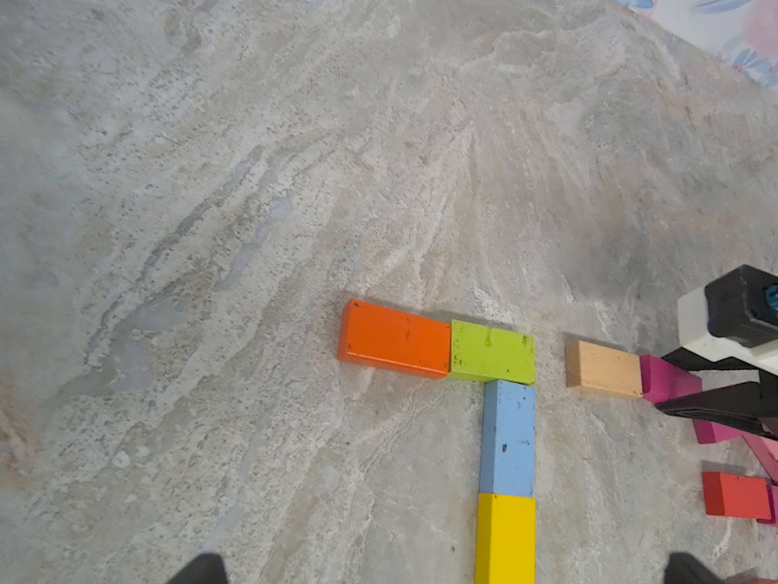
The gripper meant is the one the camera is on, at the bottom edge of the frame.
The magenta block located at (x=658, y=376) sits 11.3 inches from the gripper's fingertips.
Compared with the jaws, the tan block located at (x=602, y=369) is off to the right.
